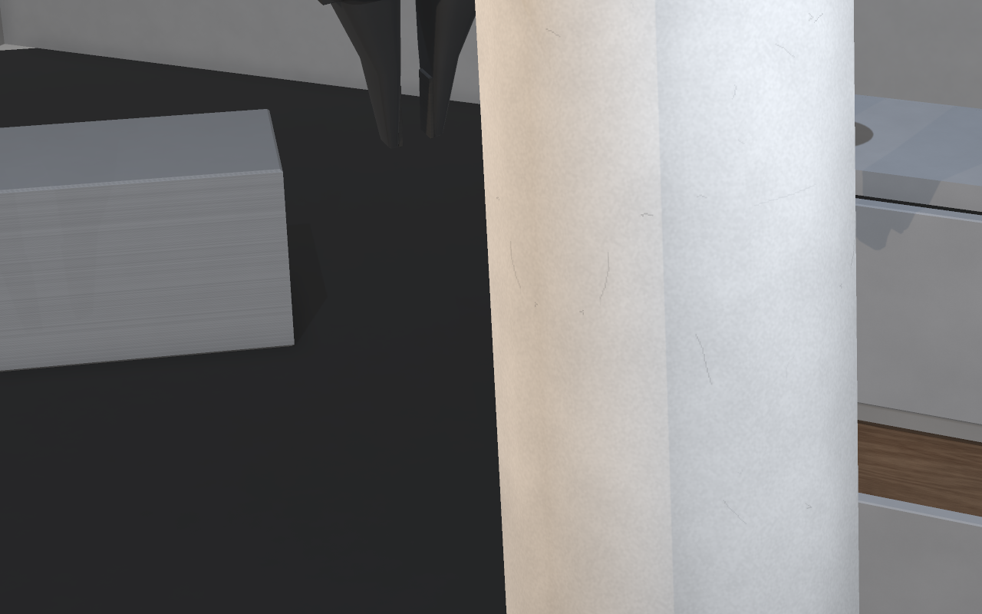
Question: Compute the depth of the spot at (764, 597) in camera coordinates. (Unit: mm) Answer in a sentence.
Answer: The depth of the spot at (764, 597) is 394 millimeters.

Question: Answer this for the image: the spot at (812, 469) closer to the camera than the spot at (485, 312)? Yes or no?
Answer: yes

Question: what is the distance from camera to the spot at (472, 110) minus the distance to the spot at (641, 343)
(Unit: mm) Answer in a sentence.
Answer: The additional distance from the camera to the spot at (472, 110), beyond the spot at (641, 343), is 3843 millimeters.

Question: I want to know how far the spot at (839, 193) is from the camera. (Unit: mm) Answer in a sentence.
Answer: The camera sees the spot at (839, 193) at a depth of 391 millimeters.

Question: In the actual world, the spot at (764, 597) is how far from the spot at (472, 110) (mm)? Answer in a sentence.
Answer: As the crow flies, the spot at (764, 597) to the spot at (472, 110) is 3861 millimeters.

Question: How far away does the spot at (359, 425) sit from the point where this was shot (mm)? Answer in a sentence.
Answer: Relative to the camera, the spot at (359, 425) sits at a depth of 2871 millimeters.

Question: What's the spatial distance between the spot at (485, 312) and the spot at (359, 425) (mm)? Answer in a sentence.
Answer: distance from the spot at (485, 312) to the spot at (359, 425) is roughly 437 millimeters

